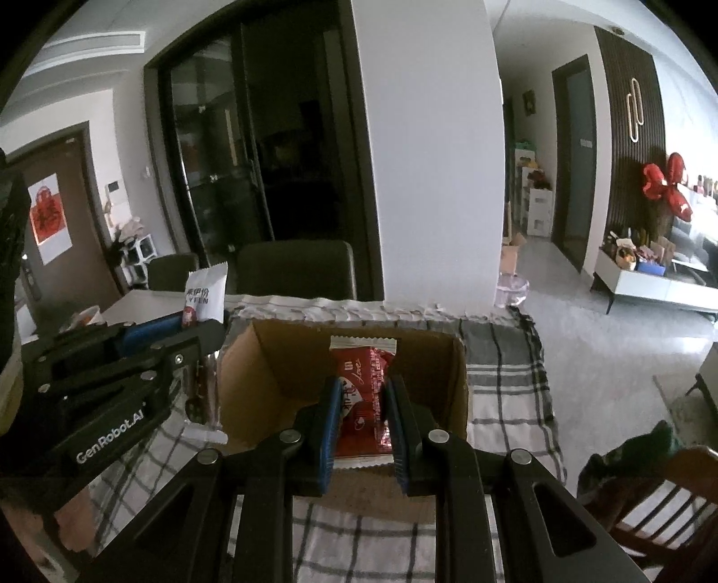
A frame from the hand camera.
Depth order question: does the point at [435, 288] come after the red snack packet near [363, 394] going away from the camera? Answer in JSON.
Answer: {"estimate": true}
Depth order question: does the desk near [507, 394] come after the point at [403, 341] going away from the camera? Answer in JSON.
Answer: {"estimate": true}
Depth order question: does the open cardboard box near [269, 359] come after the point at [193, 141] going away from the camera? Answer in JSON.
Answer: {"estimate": false}
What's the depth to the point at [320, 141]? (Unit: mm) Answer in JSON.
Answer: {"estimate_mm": 1283}
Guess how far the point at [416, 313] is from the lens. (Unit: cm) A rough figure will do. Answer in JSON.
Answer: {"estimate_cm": 55}
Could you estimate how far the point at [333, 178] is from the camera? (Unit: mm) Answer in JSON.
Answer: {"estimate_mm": 1391}
